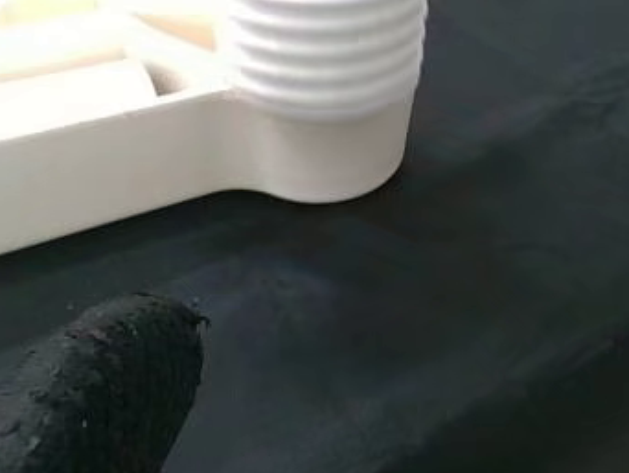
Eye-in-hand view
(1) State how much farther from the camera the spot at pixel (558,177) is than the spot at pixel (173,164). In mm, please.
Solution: The spot at pixel (558,177) sits 39 mm further back.
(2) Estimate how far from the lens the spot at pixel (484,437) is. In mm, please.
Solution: 193 mm or so.
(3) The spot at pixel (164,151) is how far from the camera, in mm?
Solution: It's roughly 220 mm from the lens.
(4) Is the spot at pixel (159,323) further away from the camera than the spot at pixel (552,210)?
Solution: Nope
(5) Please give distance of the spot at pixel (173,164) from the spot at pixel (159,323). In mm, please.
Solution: Somewhere around 137 mm.
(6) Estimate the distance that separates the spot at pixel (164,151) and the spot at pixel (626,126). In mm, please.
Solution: Somewhere around 181 mm.
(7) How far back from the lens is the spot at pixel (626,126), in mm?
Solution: It's roughly 290 mm from the lens.
